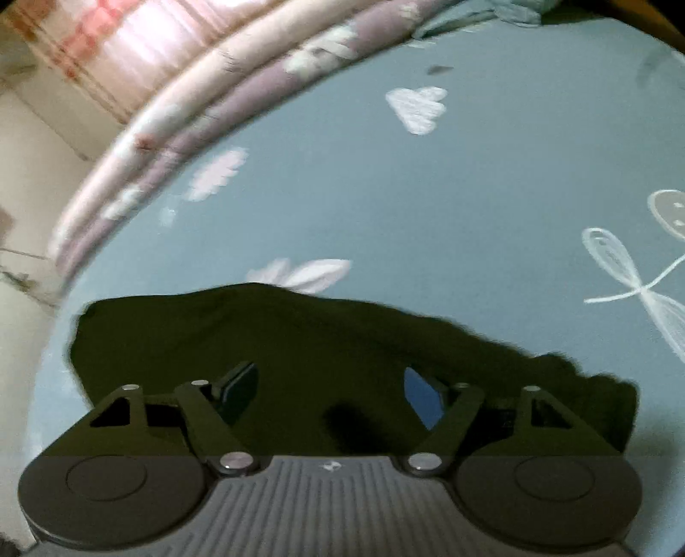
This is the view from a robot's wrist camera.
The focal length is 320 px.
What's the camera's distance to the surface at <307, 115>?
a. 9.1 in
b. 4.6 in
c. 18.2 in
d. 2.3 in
c. 18.2 in
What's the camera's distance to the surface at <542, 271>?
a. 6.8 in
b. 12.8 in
a. 6.8 in
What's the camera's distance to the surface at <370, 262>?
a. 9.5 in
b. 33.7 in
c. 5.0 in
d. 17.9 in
a. 9.5 in
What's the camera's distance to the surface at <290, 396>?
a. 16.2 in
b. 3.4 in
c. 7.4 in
c. 7.4 in
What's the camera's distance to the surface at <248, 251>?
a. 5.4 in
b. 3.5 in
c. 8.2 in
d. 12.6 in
d. 12.6 in
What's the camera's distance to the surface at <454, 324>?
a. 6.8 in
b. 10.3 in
a. 6.8 in
